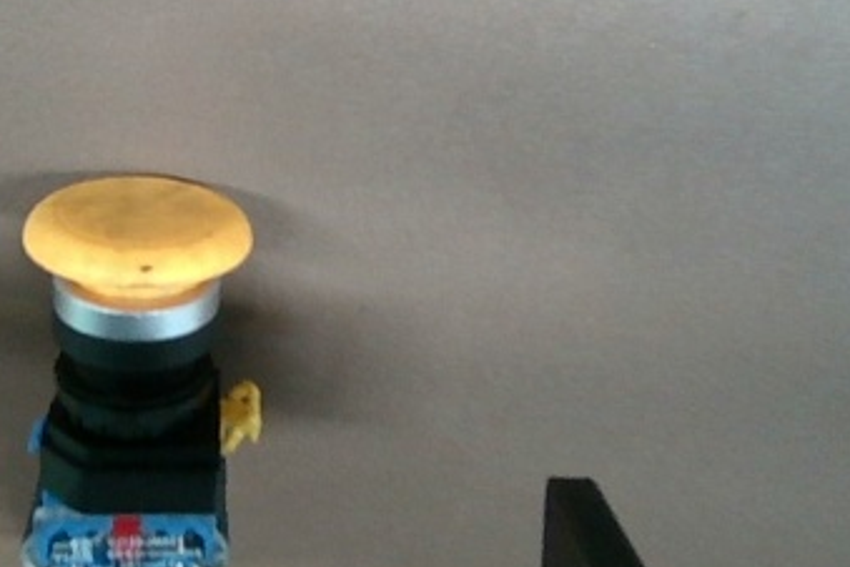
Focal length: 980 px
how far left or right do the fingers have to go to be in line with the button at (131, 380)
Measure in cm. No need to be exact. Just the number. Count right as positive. -2
